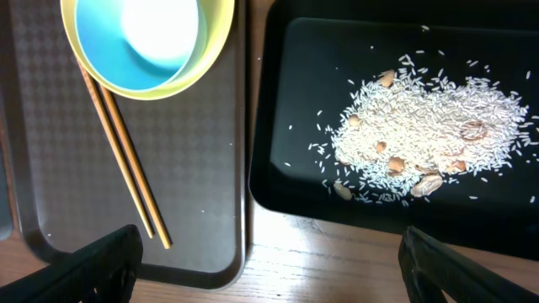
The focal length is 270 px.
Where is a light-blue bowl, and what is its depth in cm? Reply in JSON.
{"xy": [137, 70], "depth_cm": 28.1}
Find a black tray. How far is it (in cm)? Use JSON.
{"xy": [322, 33], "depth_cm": 25.0}
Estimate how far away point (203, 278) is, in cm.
31.7
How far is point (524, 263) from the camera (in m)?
0.250
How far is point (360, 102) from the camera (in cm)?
25.2
